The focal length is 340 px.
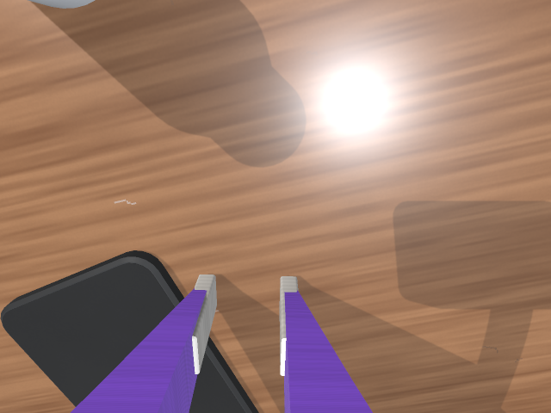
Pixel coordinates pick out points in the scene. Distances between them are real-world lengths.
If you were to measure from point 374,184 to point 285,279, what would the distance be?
0.05m

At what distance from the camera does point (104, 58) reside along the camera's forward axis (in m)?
0.11

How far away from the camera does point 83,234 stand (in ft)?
0.46

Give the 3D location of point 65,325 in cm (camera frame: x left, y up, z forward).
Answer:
(9.0, -5.1, 14.6)

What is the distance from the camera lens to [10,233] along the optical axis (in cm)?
13.9

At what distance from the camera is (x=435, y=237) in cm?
13.7

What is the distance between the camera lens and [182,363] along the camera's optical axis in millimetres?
96

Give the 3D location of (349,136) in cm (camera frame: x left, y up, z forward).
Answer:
(-2.6, 2.5, 12.2)

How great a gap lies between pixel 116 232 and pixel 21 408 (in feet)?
0.40

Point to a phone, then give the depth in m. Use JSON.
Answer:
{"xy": [108, 327], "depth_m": 0.146}

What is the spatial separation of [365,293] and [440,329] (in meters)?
0.04

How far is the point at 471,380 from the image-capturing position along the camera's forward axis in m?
0.17

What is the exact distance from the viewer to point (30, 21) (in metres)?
0.11

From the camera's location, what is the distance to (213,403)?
0.16 m
